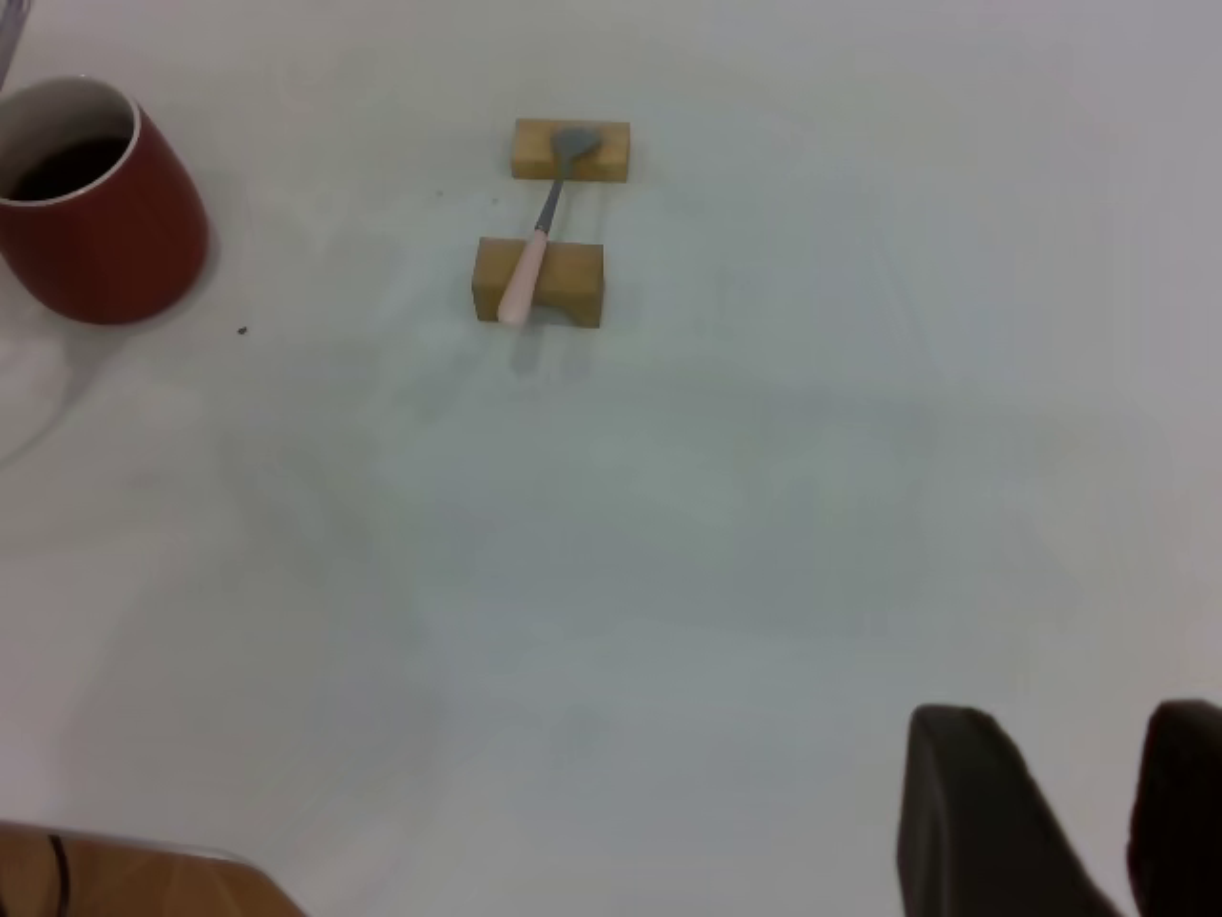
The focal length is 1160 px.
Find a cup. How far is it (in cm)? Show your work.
Pixel: (104, 224)
Edge pixels: (104, 83), (104, 323)
Apparent span = 323 - 83 = 240 px
True span ~ 11.0 cm
Depth = focal length * true span / apparent span = 1160 * 11.0 / 240 = 53.2 cm
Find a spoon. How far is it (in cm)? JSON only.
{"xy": [575, 142], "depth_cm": 59.9}
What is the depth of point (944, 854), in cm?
9.5
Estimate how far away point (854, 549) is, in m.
0.50
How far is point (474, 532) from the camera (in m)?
0.51
